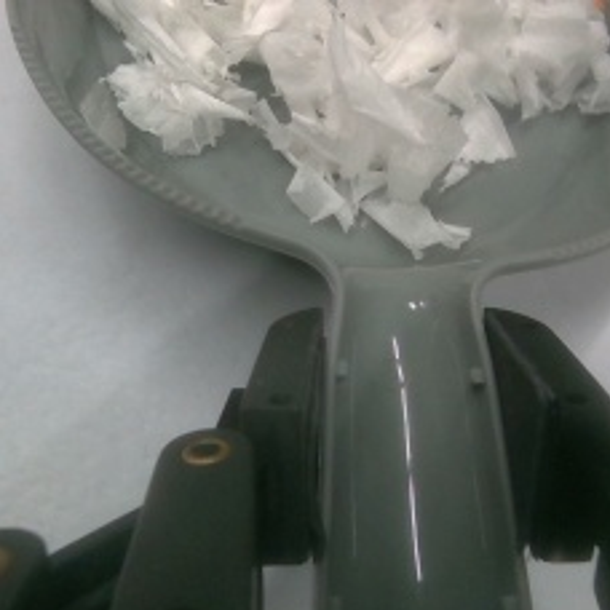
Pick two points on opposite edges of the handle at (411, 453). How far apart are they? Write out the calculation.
Physical size ≈ 2.5 cm
Edges: (325, 453), (501, 453)
Size in the image = 501 - 325 = 176 px
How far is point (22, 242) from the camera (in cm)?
13.7
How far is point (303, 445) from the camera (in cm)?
7.3
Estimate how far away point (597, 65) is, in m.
0.17
